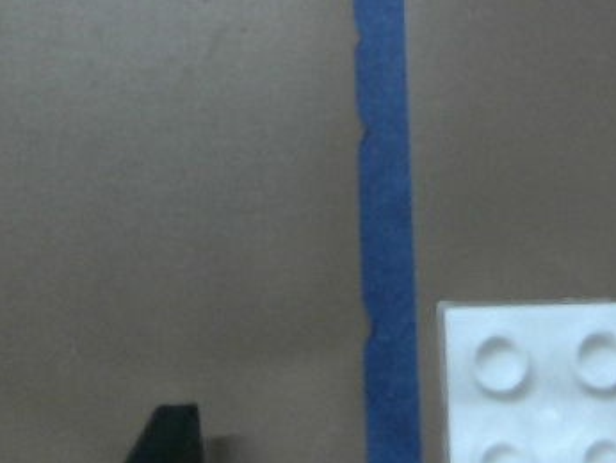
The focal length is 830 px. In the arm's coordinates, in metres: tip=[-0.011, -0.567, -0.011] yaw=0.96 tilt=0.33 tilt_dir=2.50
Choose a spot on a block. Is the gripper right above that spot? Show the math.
Block: at (543, 380)
Going straight down, the gripper lands at: (447, 421)
Gap right in the picture ≈ 0.014 m
Gap up in the picture ≈ 0.010 m
Picture right, in the arm's axes = (cos(yaw), sin(yaw)) = (cos(0.96), sin(0.96)) = (0.574, 0.819)
Picture up, in the arm's axes = (-sin(yaw), cos(yaw)) = (-0.819, 0.574)
Move = gap right × picture right + gap up × picture up = 0.014 × (0.574, 0.819) + 0.010 × (-0.819, 0.574) = (0.000, 0.017) m
Goal = tip + move = (-0.011, -0.567) + (0.000, 0.017) = (-0.011, -0.550) m
Length of the move = √(0.000² + 0.017²) = 0.017 m
Lined up (within 0.02 m)? 0.017 < 0.02, so yes
